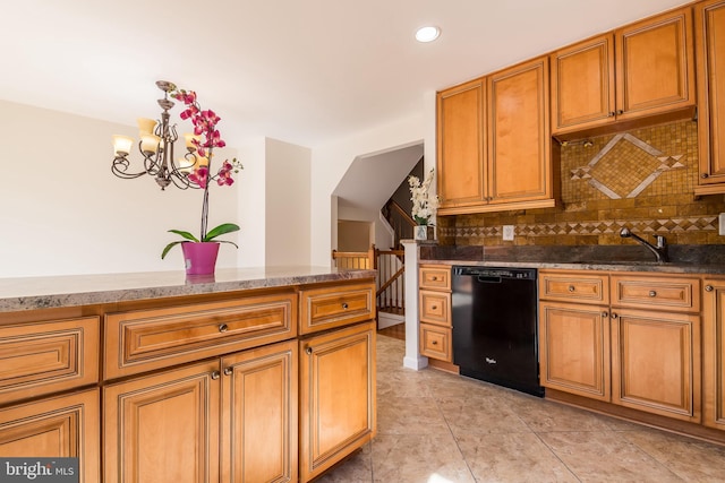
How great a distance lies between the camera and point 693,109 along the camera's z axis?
6.90 ft

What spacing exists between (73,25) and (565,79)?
10.9 ft

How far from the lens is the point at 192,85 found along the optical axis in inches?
119

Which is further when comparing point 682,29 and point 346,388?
point 682,29

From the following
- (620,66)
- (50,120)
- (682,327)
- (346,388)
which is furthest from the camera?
(50,120)

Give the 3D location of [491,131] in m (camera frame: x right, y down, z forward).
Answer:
(1.06, -0.91, 2.84)

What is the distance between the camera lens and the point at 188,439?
1.09m

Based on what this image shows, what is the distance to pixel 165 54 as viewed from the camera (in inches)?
100

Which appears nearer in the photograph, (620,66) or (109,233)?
(620,66)

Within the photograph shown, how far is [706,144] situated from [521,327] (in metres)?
1.52

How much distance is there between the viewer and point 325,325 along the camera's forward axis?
1.49 meters

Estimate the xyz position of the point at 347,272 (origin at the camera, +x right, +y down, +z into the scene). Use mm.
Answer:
(-71, 142, 1604)

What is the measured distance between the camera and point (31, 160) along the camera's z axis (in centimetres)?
334

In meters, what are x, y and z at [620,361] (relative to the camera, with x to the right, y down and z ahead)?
(1.55, 0.72, 2.07)

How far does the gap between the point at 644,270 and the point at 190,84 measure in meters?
3.64

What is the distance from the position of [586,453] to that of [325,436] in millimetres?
1371

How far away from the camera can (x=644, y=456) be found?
1754 millimetres

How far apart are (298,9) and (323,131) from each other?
227cm

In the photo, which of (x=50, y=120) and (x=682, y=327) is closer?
(x=682, y=327)

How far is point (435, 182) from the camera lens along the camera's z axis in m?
3.16

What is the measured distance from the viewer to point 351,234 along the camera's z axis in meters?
6.04

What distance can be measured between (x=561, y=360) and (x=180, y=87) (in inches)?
148

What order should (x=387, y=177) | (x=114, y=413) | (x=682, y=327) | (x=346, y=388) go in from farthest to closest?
1. (x=387, y=177)
2. (x=682, y=327)
3. (x=346, y=388)
4. (x=114, y=413)
